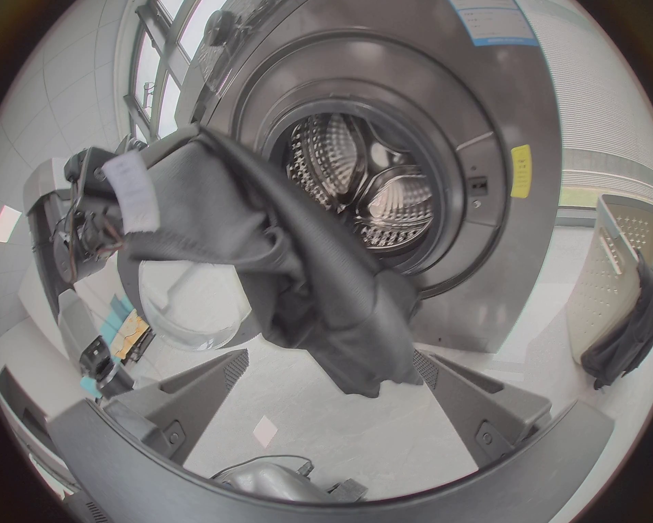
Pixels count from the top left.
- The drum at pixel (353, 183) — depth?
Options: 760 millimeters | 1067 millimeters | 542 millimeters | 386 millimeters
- 542 millimeters
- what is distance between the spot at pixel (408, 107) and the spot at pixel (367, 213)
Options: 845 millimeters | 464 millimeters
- 464 millimeters
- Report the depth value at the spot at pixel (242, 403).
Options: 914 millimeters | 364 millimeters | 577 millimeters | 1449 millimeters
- 577 millimeters
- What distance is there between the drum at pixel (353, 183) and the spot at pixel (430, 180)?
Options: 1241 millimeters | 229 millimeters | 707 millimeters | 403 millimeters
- 403 millimeters
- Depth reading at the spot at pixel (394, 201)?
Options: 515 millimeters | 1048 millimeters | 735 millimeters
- 515 millimeters
